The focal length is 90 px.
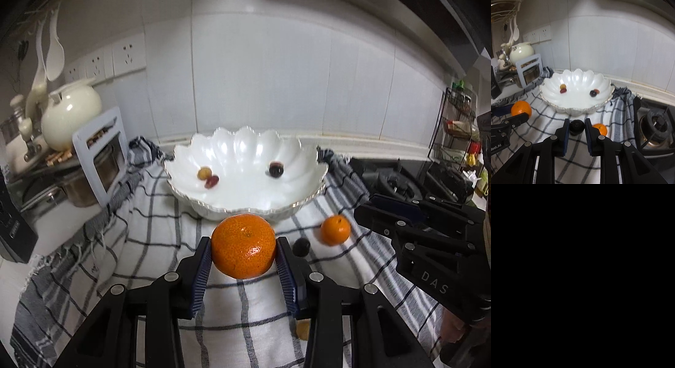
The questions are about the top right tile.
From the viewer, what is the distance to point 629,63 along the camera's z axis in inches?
14.31

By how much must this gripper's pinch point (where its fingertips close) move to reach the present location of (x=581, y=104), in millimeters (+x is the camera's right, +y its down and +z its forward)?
(3, 1, 192)

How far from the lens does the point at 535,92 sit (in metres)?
0.371

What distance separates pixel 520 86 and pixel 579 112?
1.397 feet

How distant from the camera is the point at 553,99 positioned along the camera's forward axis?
1.054ft

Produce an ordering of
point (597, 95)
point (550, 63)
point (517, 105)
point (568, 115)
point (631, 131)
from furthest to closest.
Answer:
point (550, 63) → point (597, 95) → point (568, 115) → point (631, 131) → point (517, 105)

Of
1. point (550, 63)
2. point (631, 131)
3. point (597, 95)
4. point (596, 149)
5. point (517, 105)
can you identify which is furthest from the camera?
point (550, 63)

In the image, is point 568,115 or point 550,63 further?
point 550,63

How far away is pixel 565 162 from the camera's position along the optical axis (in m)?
0.150

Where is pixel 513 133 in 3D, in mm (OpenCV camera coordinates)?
(-224, 133, 190)

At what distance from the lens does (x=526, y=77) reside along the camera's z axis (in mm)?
400

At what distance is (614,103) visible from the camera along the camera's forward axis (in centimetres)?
32.6

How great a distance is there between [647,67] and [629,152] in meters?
0.437

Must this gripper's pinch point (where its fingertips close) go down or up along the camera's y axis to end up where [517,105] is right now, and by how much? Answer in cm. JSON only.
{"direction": "up", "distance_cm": 2.1}

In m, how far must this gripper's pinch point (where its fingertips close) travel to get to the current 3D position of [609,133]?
0.143

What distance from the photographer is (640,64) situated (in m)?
0.343

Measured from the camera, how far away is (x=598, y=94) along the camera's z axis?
35.6cm

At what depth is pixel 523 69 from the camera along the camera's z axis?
0.347 metres

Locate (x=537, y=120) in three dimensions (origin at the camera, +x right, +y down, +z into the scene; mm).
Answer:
(-149, 93, 251)

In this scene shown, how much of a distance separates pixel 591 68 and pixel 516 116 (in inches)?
15.81

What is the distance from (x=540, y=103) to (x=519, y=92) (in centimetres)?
15.1

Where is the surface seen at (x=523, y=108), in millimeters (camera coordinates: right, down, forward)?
(-106, 28, 127)

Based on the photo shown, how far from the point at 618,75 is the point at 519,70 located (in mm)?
487

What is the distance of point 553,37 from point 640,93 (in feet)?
1.828

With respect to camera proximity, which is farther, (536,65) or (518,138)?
(536,65)

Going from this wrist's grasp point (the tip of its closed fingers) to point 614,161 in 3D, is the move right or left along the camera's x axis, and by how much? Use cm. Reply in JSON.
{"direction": "right", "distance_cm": 3.1}

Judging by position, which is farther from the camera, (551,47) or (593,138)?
(551,47)
